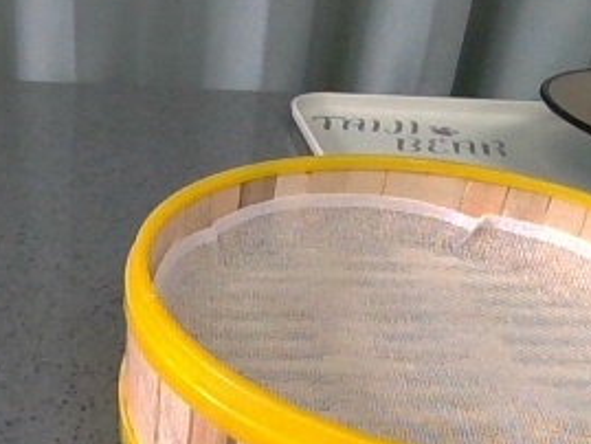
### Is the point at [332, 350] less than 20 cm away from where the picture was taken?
no

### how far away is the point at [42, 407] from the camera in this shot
31.1 cm

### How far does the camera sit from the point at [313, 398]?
28.9 cm

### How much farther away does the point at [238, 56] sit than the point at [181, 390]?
48.9 cm

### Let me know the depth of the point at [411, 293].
36.9 cm

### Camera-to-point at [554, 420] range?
29.8 cm

